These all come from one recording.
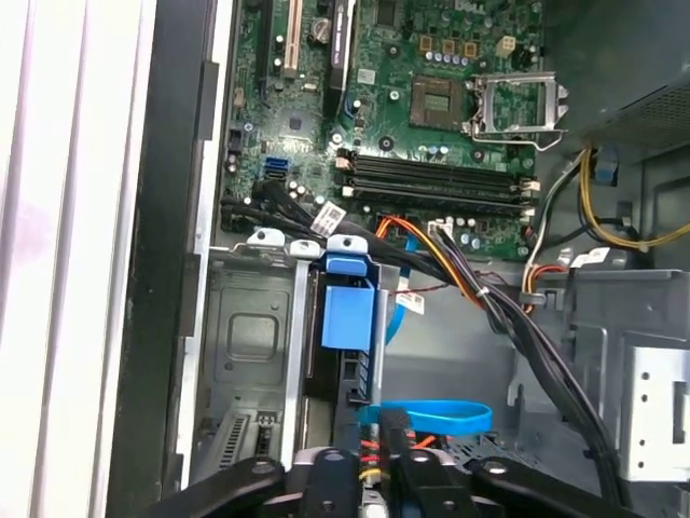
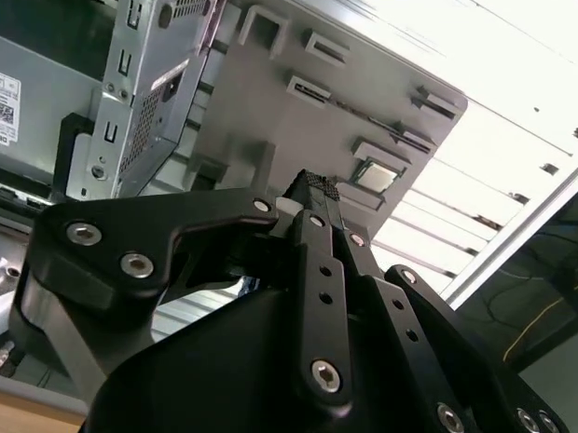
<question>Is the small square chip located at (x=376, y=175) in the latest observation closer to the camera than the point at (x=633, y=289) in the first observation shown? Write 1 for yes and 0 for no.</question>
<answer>0</answer>
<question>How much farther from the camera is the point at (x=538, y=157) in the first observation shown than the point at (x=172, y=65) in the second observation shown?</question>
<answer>14.1cm</answer>
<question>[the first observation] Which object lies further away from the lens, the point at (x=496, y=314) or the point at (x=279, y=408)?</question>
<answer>the point at (x=279, y=408)</answer>
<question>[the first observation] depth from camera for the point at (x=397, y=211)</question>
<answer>approx. 32.7cm</answer>
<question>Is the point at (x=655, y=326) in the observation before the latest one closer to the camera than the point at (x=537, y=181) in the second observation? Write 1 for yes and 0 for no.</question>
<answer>1</answer>
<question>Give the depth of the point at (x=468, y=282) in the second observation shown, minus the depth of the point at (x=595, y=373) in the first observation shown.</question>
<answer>19.5cm</answer>
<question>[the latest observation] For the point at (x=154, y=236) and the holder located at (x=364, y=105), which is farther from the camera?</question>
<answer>the holder located at (x=364, y=105)</answer>
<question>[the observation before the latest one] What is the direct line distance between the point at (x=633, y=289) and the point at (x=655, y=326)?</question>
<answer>approx. 2.4cm</answer>
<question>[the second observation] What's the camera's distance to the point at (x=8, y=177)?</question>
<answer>approx. 21.7cm</answer>
